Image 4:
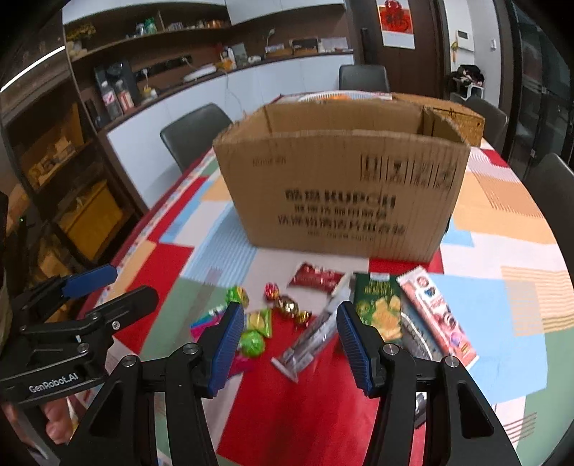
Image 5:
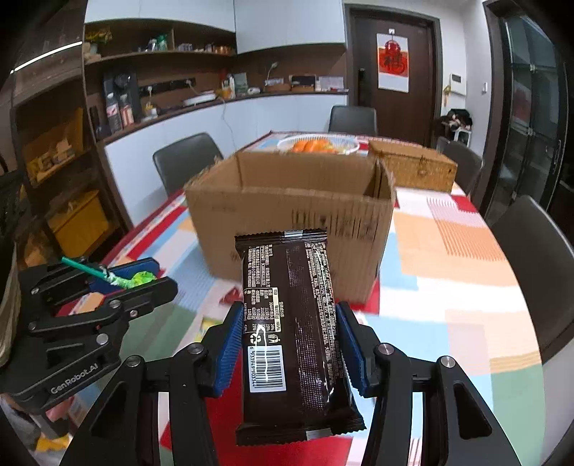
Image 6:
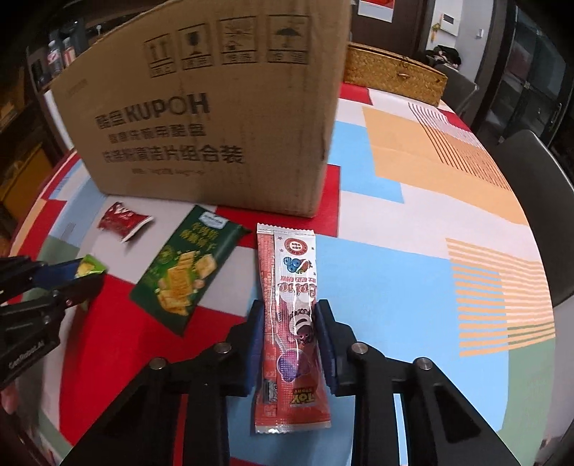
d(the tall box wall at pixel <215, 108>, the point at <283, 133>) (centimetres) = 3.8
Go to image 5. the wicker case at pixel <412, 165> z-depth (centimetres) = 48.8
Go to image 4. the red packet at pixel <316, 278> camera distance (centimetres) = 23.1
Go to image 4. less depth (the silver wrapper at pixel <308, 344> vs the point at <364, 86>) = silver wrapper at pixel <308, 344>
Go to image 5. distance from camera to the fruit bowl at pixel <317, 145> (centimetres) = 62.9
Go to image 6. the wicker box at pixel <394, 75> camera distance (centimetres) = 32.3
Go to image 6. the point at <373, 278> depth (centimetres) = 14.0
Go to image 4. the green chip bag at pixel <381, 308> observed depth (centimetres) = 18.3
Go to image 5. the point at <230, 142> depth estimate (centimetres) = 159.0
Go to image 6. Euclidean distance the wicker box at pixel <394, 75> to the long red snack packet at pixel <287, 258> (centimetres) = 47.2
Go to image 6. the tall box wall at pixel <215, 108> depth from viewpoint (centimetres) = 9.1
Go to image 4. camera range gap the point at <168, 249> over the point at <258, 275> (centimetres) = 6.7
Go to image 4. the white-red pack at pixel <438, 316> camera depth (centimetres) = 17.0
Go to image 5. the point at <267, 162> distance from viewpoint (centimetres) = 33.1
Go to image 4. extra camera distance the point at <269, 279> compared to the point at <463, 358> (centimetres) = 11.6
